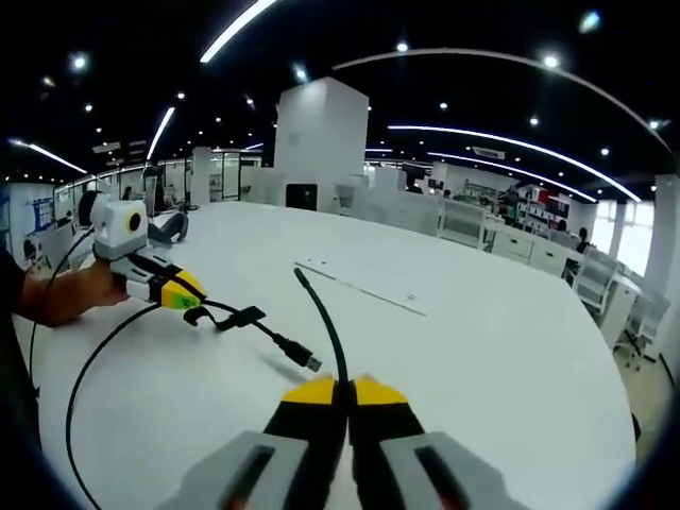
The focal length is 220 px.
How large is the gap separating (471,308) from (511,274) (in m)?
0.356

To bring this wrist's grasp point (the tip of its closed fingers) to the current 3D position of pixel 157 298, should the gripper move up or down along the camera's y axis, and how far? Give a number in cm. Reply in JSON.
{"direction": "up", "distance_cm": 2.6}

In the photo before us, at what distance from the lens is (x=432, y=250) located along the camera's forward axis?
69.1 centimetres

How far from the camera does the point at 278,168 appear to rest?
10.452ft

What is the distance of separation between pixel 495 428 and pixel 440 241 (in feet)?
2.556

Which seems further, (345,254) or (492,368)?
(345,254)

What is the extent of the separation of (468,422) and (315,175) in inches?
121.34

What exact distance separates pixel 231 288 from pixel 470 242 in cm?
202.6

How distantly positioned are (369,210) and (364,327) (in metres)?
0.936

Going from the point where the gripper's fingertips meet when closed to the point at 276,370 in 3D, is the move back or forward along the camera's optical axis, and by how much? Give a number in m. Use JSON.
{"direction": "forward", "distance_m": 0.082}

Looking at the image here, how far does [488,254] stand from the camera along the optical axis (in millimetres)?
743

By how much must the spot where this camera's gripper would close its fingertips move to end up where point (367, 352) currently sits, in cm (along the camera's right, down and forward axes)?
(1.8, 3.8, 12.2)

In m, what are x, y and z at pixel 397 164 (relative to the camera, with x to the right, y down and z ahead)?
(1.516, -2.934, 5.450)

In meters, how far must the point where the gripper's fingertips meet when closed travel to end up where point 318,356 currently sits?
0.121

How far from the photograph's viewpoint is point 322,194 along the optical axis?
298.5 cm

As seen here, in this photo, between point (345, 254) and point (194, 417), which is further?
point (345, 254)

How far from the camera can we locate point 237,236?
68.1cm

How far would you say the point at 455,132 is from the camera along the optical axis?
3869 millimetres

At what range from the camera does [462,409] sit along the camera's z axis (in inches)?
6.58

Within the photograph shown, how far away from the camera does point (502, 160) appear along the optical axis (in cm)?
449.1

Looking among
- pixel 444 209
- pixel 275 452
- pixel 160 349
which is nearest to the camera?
pixel 275 452

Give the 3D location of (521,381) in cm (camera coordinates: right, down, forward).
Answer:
(22.1, 13.5, 18.6)

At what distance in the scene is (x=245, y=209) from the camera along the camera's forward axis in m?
1.281

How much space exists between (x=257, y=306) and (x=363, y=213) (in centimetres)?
94.1

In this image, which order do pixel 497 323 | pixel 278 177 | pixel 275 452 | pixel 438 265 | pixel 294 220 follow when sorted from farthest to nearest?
1. pixel 278 177
2. pixel 294 220
3. pixel 438 265
4. pixel 497 323
5. pixel 275 452

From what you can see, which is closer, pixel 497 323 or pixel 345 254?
pixel 497 323

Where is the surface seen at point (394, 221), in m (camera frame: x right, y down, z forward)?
(0.271, -0.261, 1.109)
